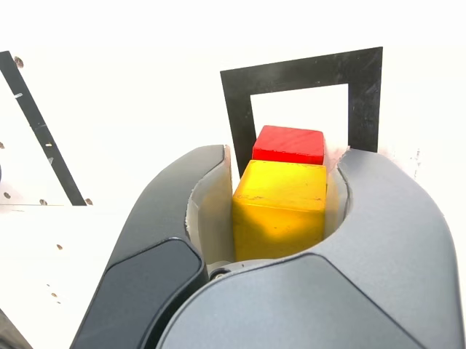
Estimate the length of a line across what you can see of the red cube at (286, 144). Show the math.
Actual size ≈ 4.1 cm
Edge pixels: (255, 142), (324, 147)
Size in pixels = √((324 - 255)² + (147 - 142)²) = 69 px
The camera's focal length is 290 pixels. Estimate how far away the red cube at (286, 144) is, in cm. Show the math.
Depth = focal length × actual size / size in pixels = 290 × 4.1 / 69 = 17.2 cm
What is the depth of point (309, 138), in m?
0.18
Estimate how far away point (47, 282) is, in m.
0.40
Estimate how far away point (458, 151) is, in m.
0.17
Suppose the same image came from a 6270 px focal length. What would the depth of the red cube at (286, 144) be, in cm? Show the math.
Depth = focal length × actual size / size in pixels = 6270 × 4.1 / 69 = 372.6 cm
